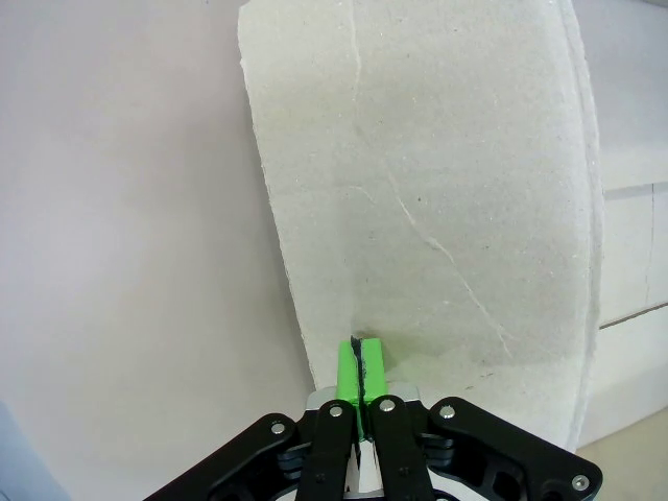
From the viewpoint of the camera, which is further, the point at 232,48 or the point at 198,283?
the point at 198,283

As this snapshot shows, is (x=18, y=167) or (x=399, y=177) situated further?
(x=18, y=167)

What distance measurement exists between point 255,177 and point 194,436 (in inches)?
7.94

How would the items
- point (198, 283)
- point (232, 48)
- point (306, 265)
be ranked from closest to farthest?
point (306, 265)
point (232, 48)
point (198, 283)

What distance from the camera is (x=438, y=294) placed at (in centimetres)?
14.0

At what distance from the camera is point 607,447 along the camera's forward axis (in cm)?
23.2

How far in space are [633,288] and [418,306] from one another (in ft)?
0.616

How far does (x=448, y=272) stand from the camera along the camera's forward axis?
13.6 cm

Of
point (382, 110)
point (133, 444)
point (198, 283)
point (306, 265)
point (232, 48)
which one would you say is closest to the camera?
point (382, 110)

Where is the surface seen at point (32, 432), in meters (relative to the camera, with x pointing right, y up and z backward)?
(-0.324, -0.193, -0.283)

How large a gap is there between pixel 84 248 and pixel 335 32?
0.208m

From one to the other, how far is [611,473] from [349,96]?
0.331 m

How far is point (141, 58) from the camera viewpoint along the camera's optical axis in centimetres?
18.1

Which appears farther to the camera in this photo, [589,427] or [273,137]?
[589,427]

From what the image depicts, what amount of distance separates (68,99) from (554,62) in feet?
0.864

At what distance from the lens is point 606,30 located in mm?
156

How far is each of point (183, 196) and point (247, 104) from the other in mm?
64

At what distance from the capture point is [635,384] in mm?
226

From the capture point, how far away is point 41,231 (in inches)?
8.46

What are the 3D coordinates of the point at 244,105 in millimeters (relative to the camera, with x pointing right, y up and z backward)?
(-46, 79, -188)

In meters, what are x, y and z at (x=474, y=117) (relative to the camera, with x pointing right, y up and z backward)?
(0.048, 0.046, -0.116)

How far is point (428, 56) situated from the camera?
0.113 metres

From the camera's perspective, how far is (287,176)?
5.63 inches
